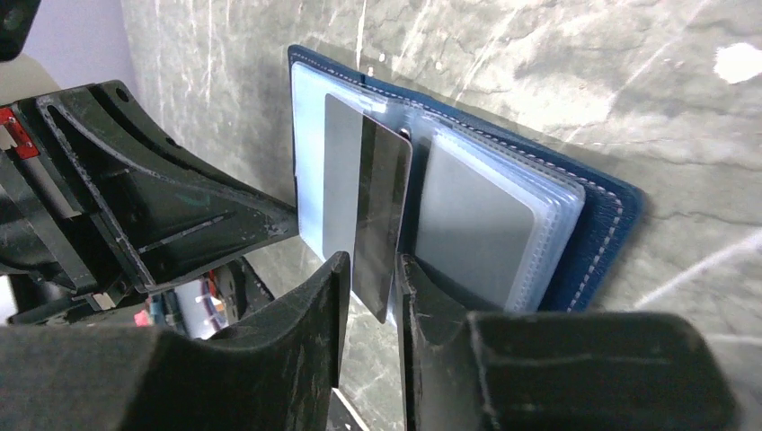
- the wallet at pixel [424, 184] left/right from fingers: 2 centimeters right.
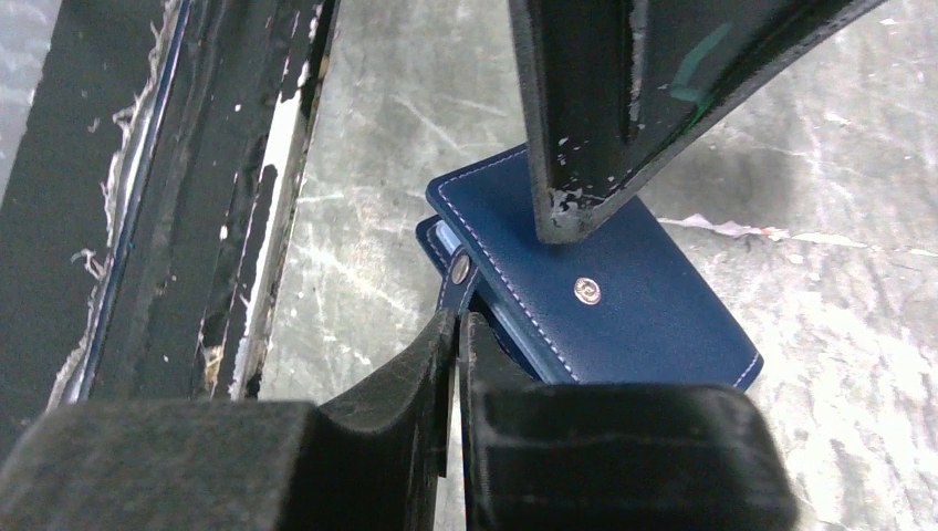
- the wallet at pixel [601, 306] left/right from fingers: 4 centimeters right.
